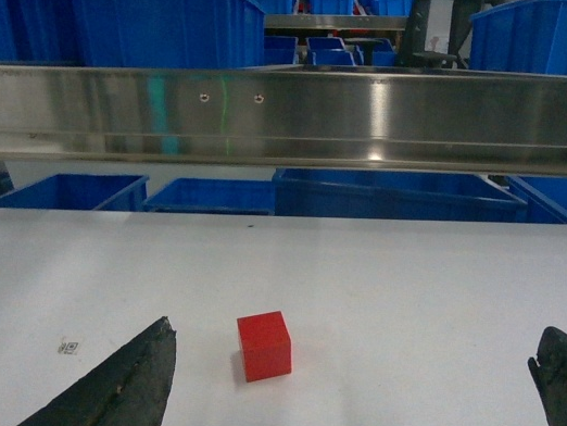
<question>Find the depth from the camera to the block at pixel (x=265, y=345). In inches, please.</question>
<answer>Maybe 12.4 in.</answer>
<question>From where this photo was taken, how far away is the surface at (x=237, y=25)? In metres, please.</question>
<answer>Somewhere near 0.973 m.</answer>
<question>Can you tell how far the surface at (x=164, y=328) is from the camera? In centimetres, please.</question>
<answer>The depth is 9.5 cm.</answer>
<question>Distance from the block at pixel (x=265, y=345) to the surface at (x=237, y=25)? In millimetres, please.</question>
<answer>I'd say 831 mm.</answer>
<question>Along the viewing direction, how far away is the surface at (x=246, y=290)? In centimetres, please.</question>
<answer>It's about 42.4 cm away.</answer>
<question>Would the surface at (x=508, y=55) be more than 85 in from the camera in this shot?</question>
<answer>nope</answer>
